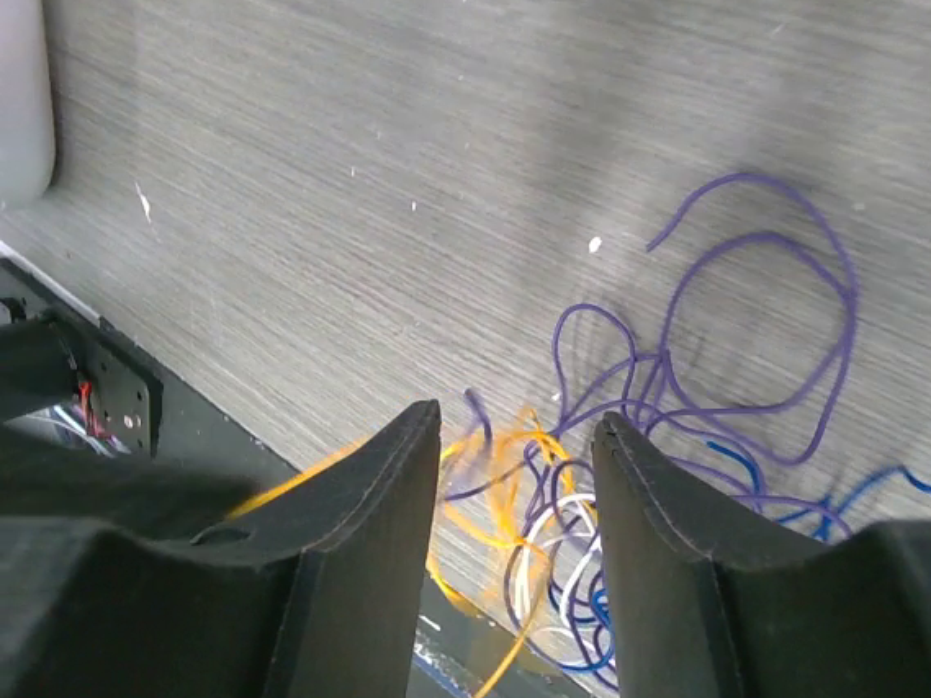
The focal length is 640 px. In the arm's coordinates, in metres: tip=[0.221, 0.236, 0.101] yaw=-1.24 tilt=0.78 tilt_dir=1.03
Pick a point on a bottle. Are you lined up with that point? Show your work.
Bottle: pixel (26, 118)
Spot straight below the gripper: (653, 332)
Error right in the picture: about -0.366 m
Error up in the picture: about 0.074 m
Picture right, in the arm's axes = (cos(yaw), sin(yaw)) = (cos(-1.24), sin(-1.24)) = (0.325, -0.946)
Picture up, in the arm's axes = (-sin(yaw), cos(yaw)) = (0.946, 0.325)
Move = error right * picture right + error up * picture up = -0.366 * (0.325, -0.946) + 0.074 * (0.946, 0.325) = (-0.049, 0.370) m
Target = tip + move = (0.221, 0.236) + (-0.049, 0.370) = (0.172, 0.606) m
Distance to move = sqrt((-0.049)^2 + 0.370^2) = 0.373 m
Lined up (within 0.02 m)? 0.373 >= 0.02, so no
